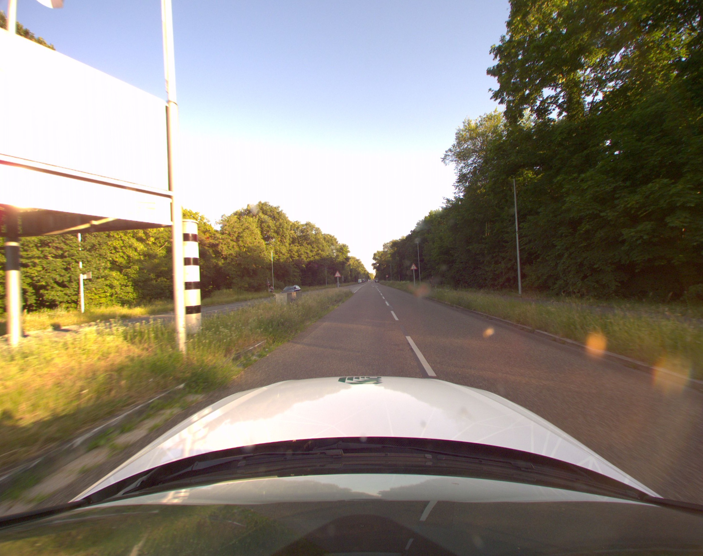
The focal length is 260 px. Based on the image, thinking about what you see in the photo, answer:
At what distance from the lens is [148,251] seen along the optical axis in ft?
93.1

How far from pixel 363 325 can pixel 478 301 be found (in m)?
6.10

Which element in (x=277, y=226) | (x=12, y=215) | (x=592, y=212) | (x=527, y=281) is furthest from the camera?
(x=277, y=226)

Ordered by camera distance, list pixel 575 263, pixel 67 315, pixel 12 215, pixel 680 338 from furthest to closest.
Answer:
pixel 67 315, pixel 575 263, pixel 12 215, pixel 680 338

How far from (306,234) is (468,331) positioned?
70.6m

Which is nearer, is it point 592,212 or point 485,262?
point 592,212

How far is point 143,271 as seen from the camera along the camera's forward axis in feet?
84.7

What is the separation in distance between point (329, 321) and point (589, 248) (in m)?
12.9

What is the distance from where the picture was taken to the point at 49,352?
13.8 ft

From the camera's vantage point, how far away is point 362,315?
37.7 ft

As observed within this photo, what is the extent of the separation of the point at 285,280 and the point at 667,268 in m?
59.1

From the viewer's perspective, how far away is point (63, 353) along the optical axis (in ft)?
14.5

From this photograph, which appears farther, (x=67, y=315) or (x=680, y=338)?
(x=67, y=315)

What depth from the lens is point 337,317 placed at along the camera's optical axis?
1119 centimetres

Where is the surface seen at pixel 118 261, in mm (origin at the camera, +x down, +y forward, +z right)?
(-1580, 28696, -25997)

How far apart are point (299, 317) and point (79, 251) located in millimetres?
23307

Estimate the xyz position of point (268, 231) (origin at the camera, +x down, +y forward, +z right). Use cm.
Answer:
(-1218, 7164, -2408)

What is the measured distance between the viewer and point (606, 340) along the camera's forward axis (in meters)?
5.30

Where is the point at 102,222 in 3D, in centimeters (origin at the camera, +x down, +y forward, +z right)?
(-97, 480, -464)

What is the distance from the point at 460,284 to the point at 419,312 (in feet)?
59.7

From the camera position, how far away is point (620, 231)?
9973 mm

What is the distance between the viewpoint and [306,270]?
7733 centimetres
